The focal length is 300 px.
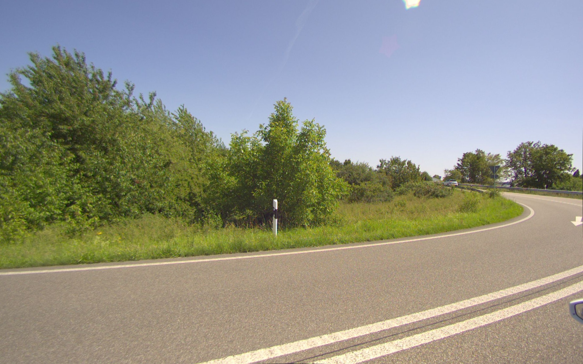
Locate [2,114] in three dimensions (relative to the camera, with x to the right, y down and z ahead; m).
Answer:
(-12.91, -2.98, 13.25)

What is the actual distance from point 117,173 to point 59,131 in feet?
24.4

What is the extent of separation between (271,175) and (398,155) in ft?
158

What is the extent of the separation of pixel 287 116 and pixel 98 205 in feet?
25.2

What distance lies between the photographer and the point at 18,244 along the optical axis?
7606mm

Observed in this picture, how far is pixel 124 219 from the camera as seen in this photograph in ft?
38.0

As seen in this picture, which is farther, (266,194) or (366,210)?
(366,210)

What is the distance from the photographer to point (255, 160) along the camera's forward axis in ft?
38.1

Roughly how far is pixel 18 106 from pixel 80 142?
2.48 m

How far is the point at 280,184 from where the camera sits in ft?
38.6

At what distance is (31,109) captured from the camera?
508 inches

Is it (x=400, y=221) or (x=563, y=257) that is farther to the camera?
(x=400, y=221)

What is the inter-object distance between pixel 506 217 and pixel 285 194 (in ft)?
34.5

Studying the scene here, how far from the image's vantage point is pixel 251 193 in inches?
502

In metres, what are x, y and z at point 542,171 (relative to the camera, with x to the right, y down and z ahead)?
(39.21, -1.87, 47.20)

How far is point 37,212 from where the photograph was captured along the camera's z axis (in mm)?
9321

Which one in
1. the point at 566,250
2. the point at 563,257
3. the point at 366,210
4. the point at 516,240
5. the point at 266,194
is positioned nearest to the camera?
the point at 563,257

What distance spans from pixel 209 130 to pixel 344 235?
2314cm

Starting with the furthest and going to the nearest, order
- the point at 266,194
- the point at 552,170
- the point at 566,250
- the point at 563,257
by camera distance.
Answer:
the point at 552,170 > the point at 266,194 > the point at 566,250 > the point at 563,257

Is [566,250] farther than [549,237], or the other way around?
[549,237]

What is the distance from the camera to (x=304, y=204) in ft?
35.9

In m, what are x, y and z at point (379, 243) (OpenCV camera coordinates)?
(2.28, 1.51, 7.97)

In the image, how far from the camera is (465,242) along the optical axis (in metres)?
7.95
